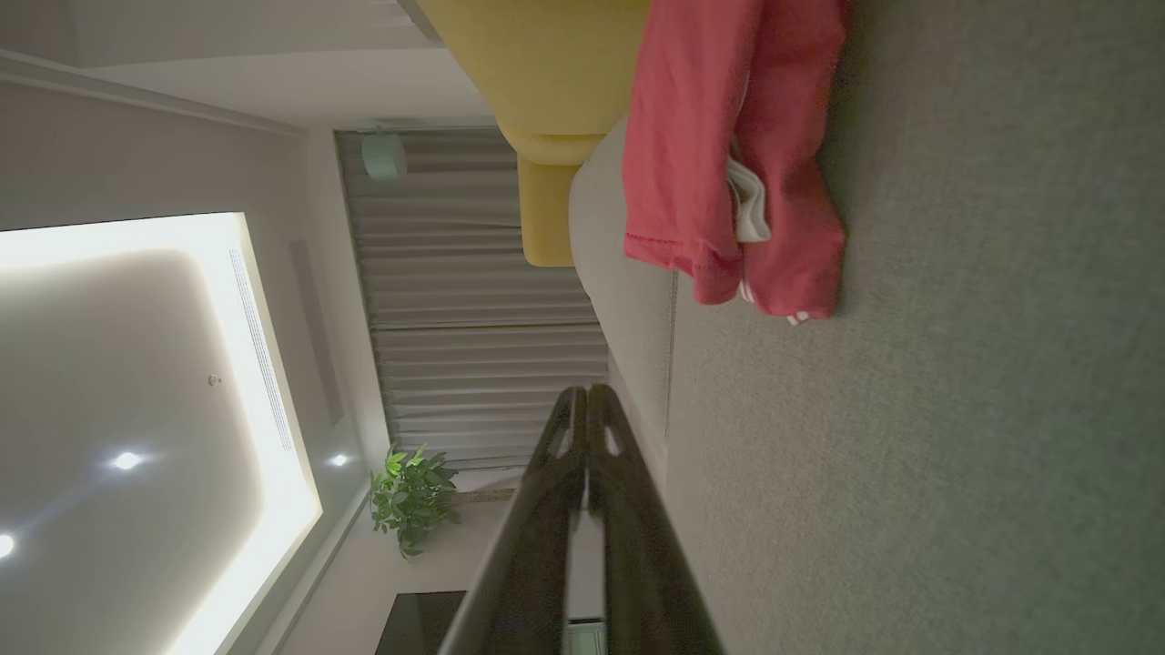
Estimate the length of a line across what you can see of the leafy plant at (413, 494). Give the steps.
Physical size: about 73.1 cm
Edge pixels: (411, 457), (418, 553)
Apparent size = sqrt((418 - 411)^2 + (553 - 457)^2) = 96 px
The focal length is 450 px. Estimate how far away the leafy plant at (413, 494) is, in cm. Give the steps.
Depth = focal length * physical size / apparent size = 450 * 73.1 / 96 = 342.7 cm
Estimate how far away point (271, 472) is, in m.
3.072
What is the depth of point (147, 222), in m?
2.059
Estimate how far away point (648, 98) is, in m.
0.230
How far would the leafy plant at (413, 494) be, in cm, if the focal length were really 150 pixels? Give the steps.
Depth = focal length * physical size / apparent size = 150 * 73.1 / 96 = 114.2 cm
